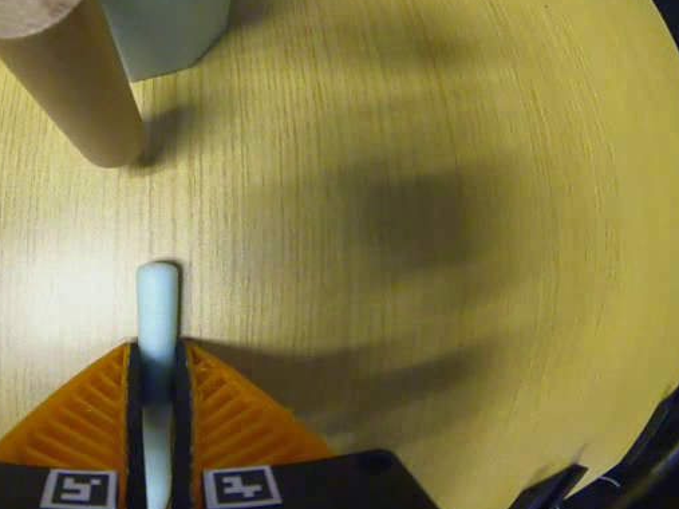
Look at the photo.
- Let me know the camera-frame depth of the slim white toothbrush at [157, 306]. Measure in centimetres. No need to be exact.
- About 13 centimetres
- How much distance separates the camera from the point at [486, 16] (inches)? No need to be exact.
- About 7 inches
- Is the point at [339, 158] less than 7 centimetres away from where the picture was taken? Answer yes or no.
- No
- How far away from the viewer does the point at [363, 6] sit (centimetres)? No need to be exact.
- About 16 centimetres
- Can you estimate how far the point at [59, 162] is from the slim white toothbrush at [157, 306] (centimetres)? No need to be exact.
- About 7 centimetres
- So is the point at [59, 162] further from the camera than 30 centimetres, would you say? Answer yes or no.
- No
